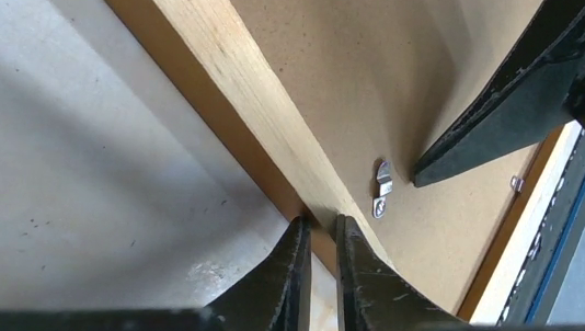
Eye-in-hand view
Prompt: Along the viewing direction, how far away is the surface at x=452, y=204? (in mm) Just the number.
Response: 232

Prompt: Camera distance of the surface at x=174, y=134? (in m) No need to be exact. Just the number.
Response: 0.12

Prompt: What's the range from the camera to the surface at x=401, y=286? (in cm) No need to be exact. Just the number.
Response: 9

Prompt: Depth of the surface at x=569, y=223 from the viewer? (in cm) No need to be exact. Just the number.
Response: 44

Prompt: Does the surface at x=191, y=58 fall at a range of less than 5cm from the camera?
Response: no

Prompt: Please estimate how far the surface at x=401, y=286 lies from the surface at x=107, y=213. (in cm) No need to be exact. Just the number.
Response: 7

